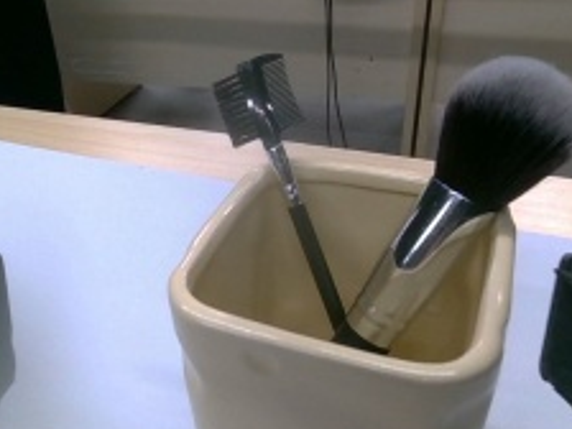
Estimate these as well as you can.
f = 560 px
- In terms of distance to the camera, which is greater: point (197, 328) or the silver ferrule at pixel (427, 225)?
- The silver ferrule at pixel (427, 225)
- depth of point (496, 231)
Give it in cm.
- 15.7 cm
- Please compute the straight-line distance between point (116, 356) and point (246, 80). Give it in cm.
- 15.5 cm
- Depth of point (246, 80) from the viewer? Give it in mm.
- 181 mm
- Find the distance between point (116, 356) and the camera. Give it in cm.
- 26.1 cm
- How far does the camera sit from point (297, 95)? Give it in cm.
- 157.1 cm
